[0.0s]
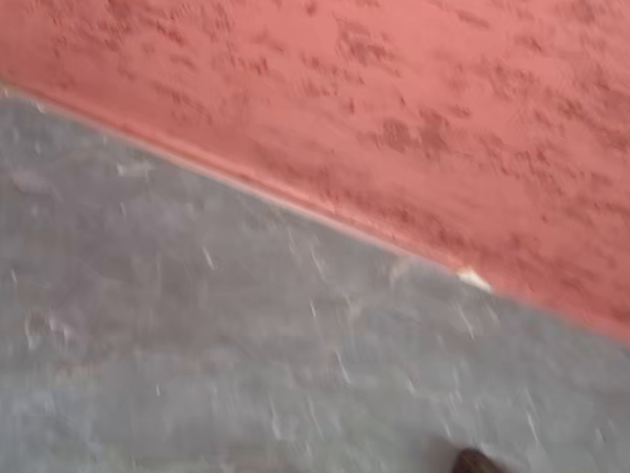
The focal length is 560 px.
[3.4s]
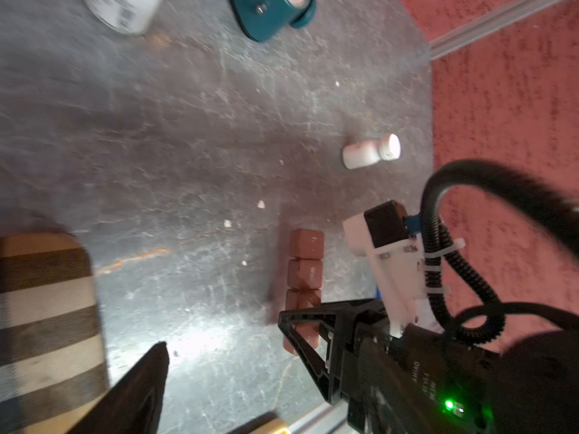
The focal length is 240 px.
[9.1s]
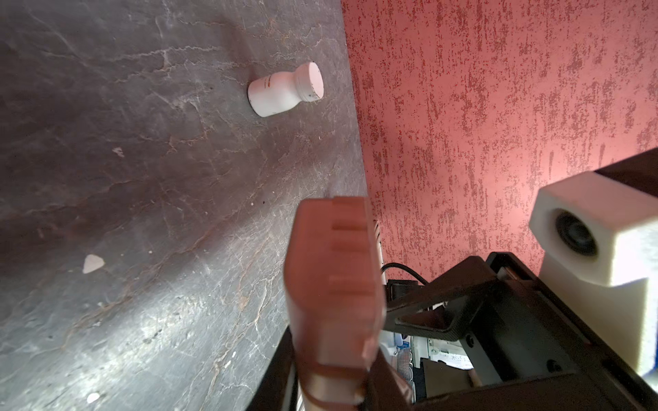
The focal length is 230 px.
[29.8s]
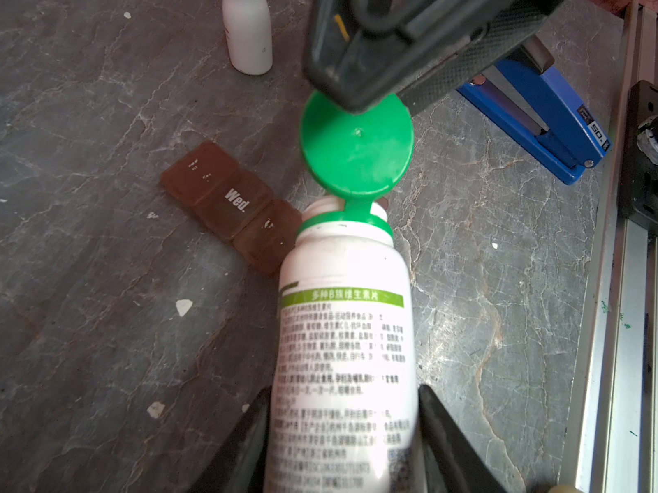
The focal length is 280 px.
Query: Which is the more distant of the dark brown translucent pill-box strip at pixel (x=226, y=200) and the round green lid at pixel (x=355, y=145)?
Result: dark brown translucent pill-box strip
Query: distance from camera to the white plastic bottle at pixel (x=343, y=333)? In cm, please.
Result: 7.9
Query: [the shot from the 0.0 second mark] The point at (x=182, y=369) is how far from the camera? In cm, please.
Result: 42.6
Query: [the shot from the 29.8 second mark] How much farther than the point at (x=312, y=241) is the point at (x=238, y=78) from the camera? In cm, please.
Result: 13.4
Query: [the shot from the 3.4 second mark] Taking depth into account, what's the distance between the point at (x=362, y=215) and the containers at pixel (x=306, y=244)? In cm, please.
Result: 6.8
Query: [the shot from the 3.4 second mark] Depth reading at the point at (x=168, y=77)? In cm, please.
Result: 20.3
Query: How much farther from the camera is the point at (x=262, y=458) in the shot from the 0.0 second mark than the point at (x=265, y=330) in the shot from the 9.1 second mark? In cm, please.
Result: 17.6
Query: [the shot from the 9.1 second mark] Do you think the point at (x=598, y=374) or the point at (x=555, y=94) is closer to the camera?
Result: point at (x=598, y=374)
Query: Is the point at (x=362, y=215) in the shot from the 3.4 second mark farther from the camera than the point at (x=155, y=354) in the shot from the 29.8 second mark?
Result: Yes.
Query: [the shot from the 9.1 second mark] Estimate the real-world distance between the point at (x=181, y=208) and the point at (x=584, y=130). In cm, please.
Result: 79.0
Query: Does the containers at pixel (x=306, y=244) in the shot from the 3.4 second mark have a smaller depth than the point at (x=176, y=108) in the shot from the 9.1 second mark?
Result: No.
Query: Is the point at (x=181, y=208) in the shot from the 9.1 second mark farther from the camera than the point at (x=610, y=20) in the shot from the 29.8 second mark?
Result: No.
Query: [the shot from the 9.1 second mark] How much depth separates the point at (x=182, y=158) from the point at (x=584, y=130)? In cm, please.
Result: 35.2
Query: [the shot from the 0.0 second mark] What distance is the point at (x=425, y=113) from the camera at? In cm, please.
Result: 51.4
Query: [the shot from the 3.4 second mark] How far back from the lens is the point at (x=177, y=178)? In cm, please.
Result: 20.6
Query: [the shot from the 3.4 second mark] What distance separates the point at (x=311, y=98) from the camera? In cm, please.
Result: 34.4
